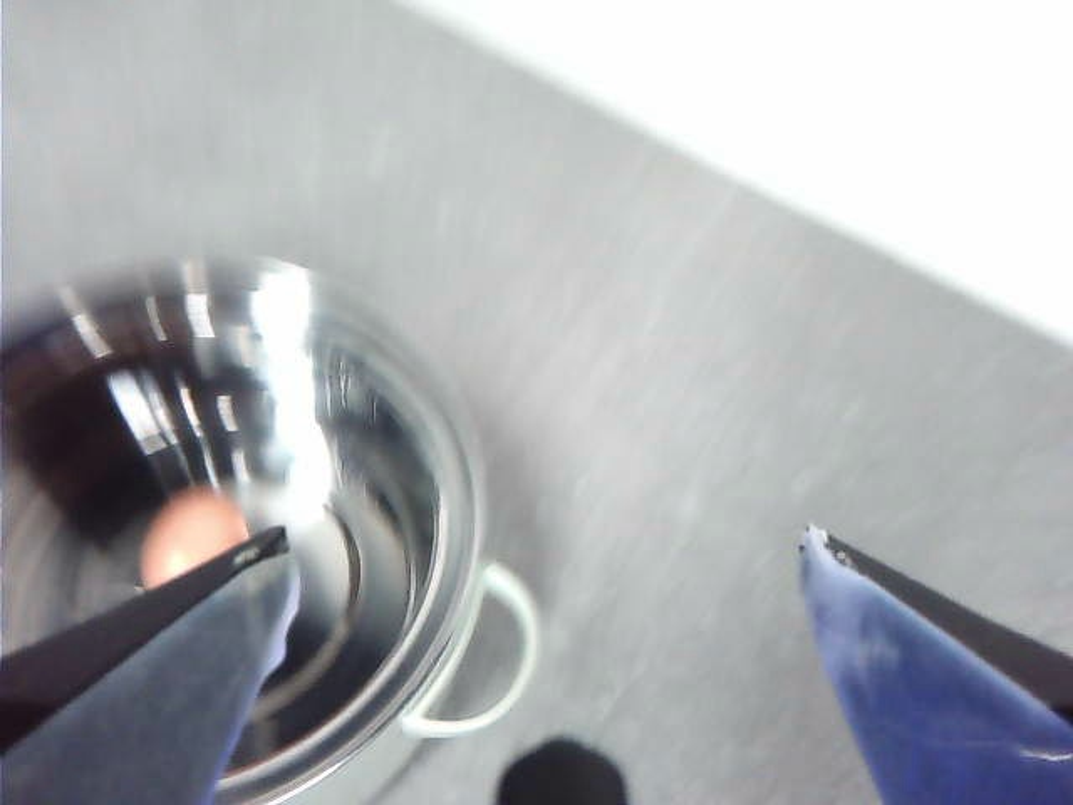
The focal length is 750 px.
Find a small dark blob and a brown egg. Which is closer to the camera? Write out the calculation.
Small dark blob: pixel (560, 773), depth: about 40.4 cm
Brown egg: pixel (188, 534), depth: about 34.8 cm
Compare the depths: 34.8 < 40.4
Closer to the camera: brown egg
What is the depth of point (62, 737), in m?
0.065
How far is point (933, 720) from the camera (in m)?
0.084
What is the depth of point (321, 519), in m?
0.408
